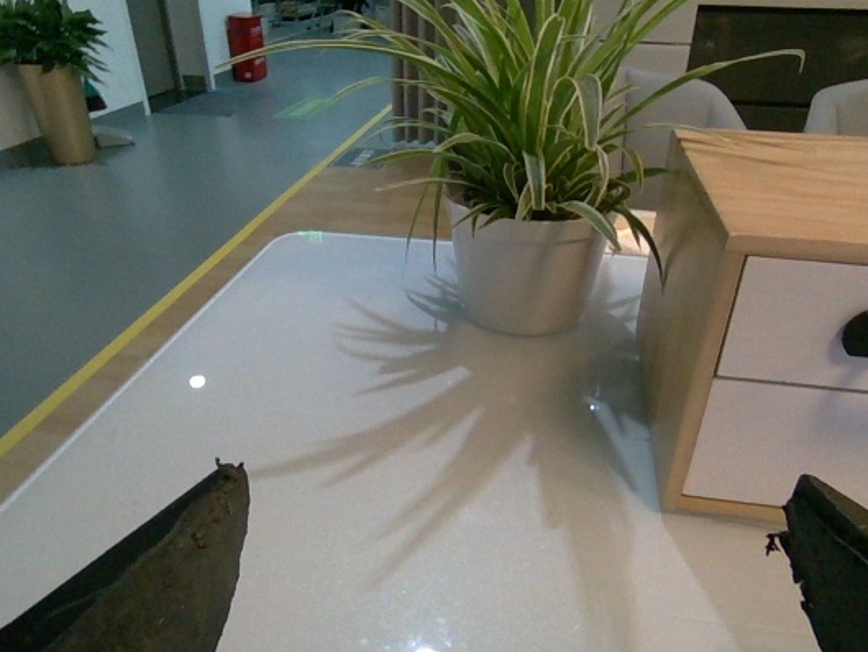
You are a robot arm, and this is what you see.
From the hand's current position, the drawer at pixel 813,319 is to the right.
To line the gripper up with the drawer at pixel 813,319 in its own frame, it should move 19.3 centimeters right and 9.5 centimeters down.
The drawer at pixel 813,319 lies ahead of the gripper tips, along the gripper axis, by 24.6 centimeters.
